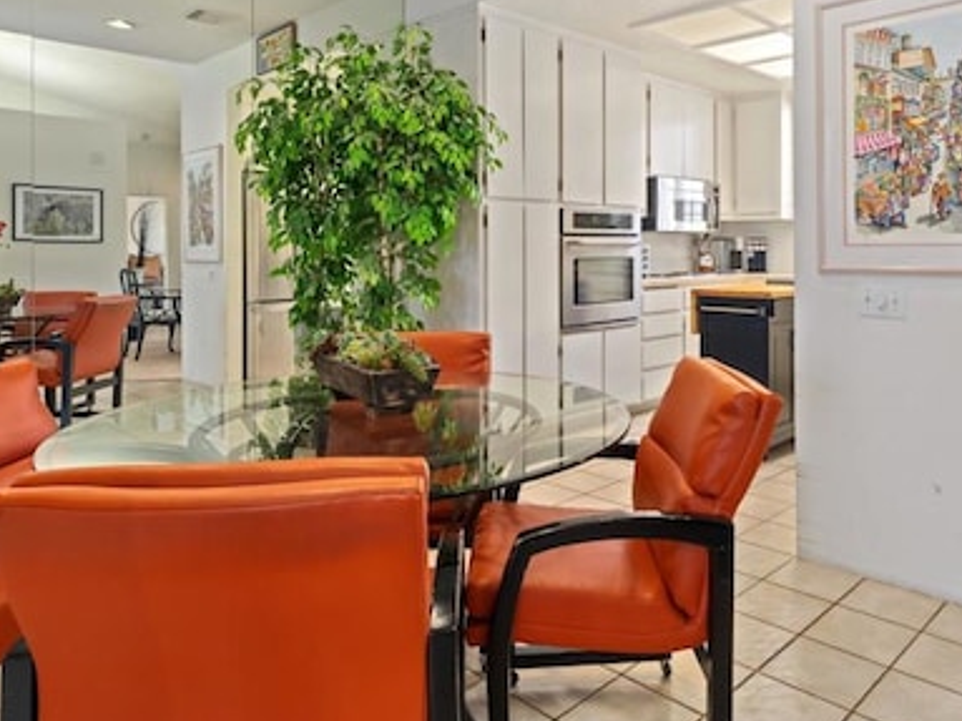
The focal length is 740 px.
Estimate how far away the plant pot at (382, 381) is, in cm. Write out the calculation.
Endpoints: (315, 372), (434, 387)
Real size: about 32.5 cm
Size in the image = sqrt((434 - 315)^2 + (387 - 372)^2) = 120 px
Distance = focal length * real size / size in the image = 740 * 32.5 / 120 = 200.4 cm
